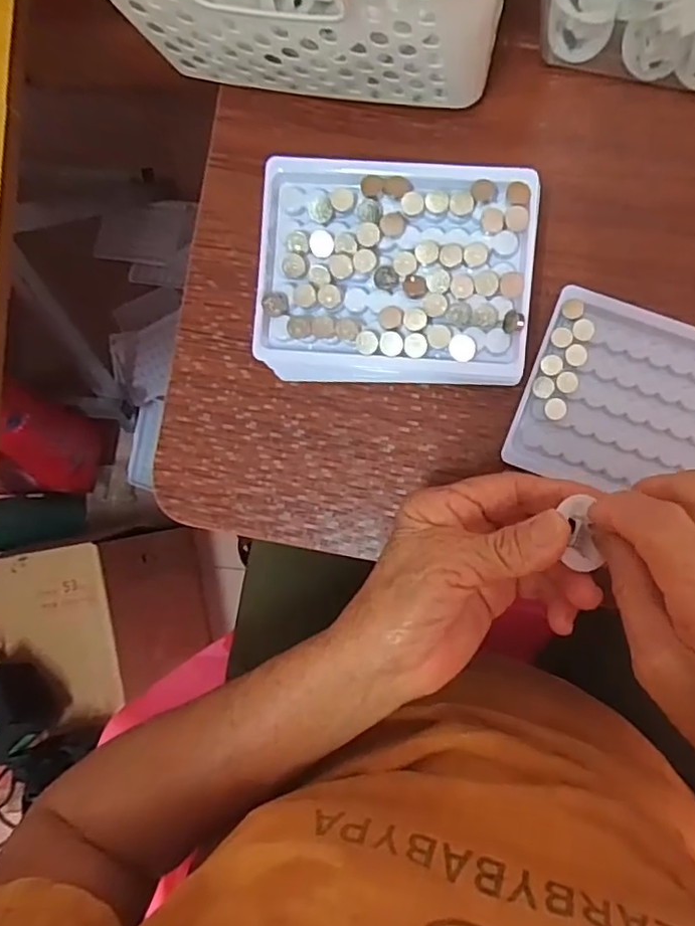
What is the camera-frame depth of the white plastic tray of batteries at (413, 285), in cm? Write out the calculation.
Opposite edges: (258, 271), (533, 271)
Actual size across the view ≈ 13.2 cm
Size in pixels = 533 - 258 = 275 px
Focal length ≈ 610 px
Depth = focal length × actual size / size in pixels = 610 × 13.2 / 275 = 29.3 cm
